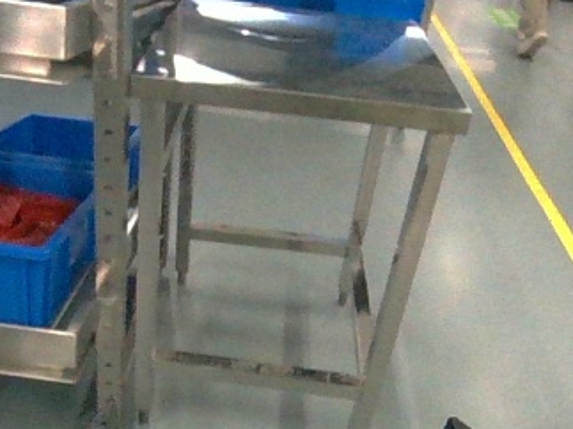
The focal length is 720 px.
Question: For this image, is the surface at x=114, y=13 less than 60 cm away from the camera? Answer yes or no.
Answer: no

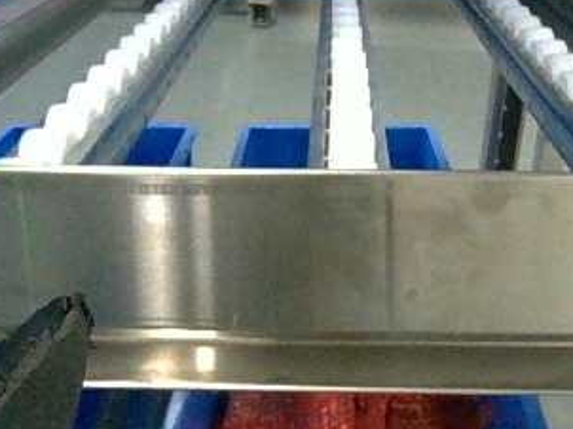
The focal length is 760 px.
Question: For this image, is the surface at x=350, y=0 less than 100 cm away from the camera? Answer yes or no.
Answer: yes

